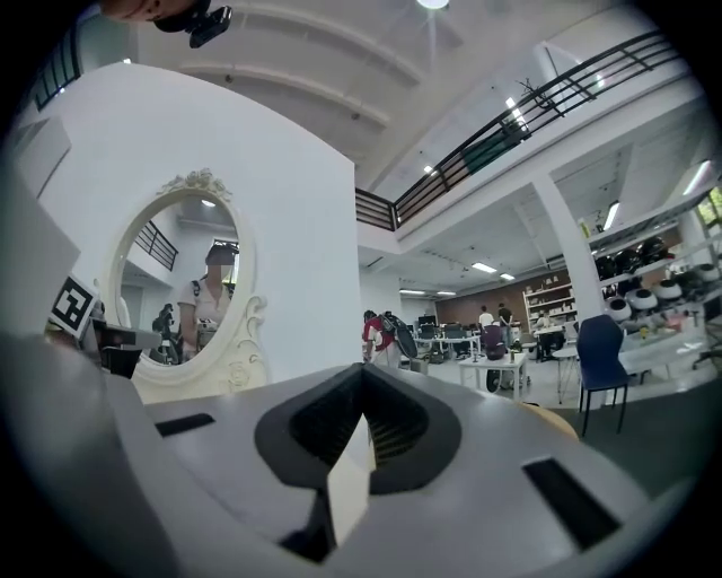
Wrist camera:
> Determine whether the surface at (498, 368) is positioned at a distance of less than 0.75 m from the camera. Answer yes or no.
No.
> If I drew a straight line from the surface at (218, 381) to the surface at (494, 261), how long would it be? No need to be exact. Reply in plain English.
The vector from the surface at (218, 381) to the surface at (494, 261) has a length of 5.4 m.
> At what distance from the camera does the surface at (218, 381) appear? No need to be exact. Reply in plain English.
The depth at the surface at (218, 381) is 0.3 m.
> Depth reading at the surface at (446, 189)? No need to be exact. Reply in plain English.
Looking through the camera, the surface at (446, 189) is about 2.5 m away.
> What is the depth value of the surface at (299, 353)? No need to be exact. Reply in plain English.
Relative to the camera, the surface at (299, 353) sits at a depth of 0.5 m.
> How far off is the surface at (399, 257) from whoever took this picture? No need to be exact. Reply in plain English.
The camera sees the surface at (399, 257) at a depth of 3.4 m.
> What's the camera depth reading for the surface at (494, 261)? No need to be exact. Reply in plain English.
The depth at the surface at (494, 261) is 3.9 m.
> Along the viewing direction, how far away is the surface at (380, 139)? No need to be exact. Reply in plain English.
In this image, the depth of the surface at (380, 139) is roughly 3.8 m.
